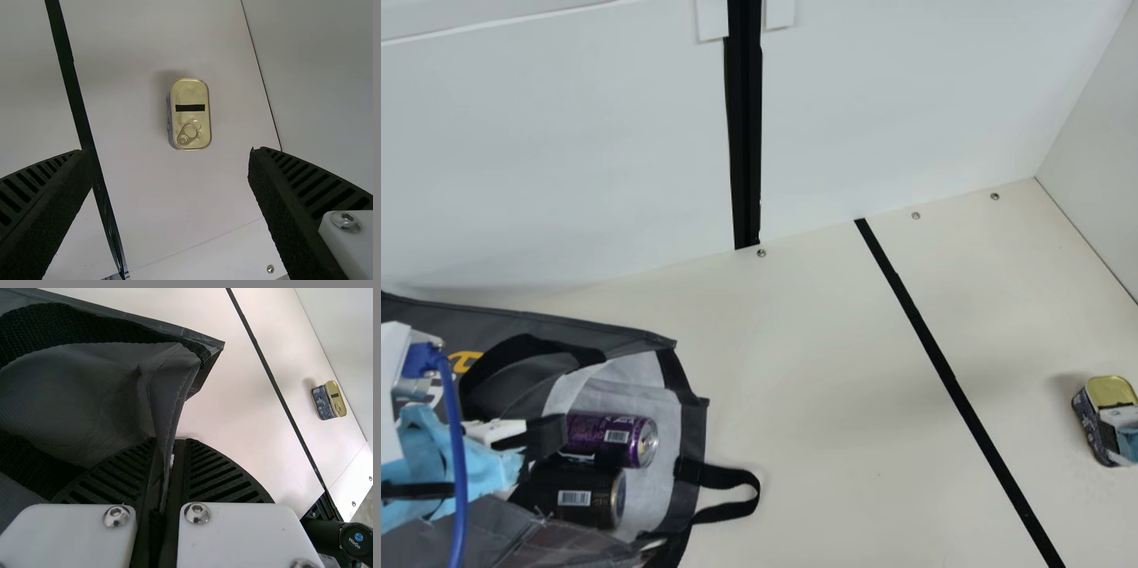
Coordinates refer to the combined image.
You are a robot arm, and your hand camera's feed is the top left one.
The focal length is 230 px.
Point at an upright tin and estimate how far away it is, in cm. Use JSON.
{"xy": [191, 105], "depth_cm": 32.2}
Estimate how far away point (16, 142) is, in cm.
29.8
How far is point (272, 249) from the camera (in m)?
0.39
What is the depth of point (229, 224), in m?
0.37
